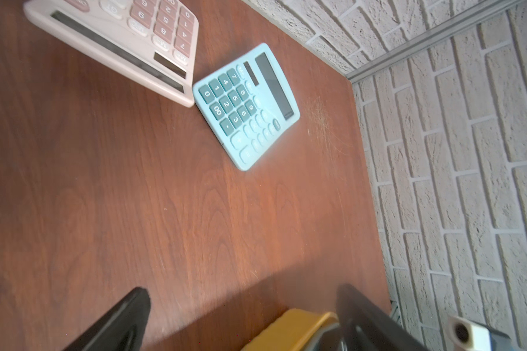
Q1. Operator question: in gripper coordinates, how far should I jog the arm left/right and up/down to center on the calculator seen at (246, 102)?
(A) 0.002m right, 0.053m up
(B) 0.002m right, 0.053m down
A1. A

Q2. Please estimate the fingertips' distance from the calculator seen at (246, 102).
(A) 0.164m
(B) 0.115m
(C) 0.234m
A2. C

